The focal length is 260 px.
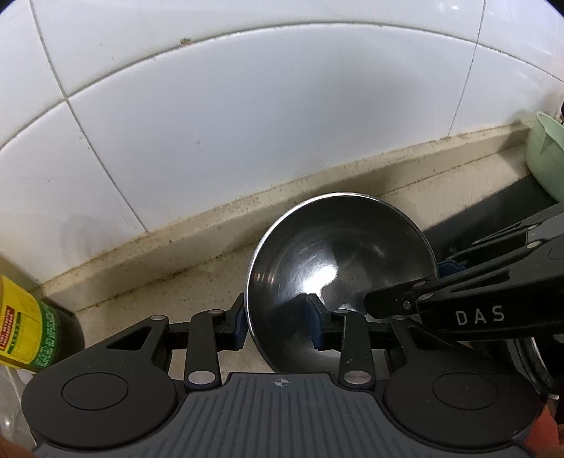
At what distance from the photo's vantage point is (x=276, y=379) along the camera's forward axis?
0.198 feet

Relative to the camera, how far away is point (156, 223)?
180mm

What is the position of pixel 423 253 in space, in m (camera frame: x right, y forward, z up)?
(0.081, 0.134, -0.008)

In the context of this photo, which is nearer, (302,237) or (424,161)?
(302,237)

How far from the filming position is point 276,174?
19.3 centimetres

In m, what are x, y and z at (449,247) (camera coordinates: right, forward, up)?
(0.153, 0.204, -0.007)

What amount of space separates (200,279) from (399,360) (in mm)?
171

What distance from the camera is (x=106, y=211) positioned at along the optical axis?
15.1cm

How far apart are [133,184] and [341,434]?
0.17 m

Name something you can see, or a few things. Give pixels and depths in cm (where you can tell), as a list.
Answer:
- pale green bowl (546,166)
- oil bottle (25,331)
- speckled countertop (183,275): 21.0 cm
- tiled wall (247,123): 15.0 cm
- stainless steel bowl (338,261): 15.6 cm

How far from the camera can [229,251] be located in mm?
218

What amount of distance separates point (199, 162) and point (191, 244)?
2.58 inches

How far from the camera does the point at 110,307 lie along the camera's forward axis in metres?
0.19

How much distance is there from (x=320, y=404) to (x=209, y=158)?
5.91 inches

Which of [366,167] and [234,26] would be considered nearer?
[234,26]

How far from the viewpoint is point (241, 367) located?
16.8cm

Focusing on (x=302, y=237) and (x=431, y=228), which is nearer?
(x=302, y=237)

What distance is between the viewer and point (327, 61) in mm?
132
